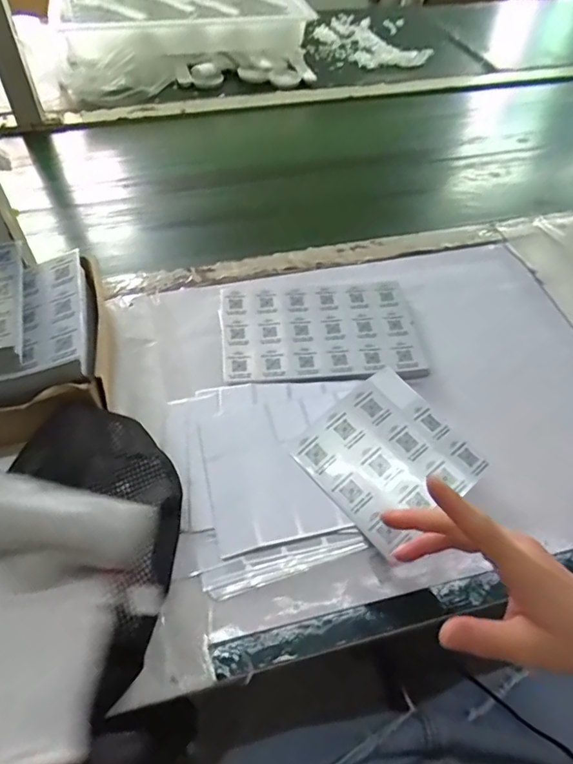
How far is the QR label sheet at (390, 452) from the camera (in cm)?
44.9
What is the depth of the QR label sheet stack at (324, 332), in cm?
55.3
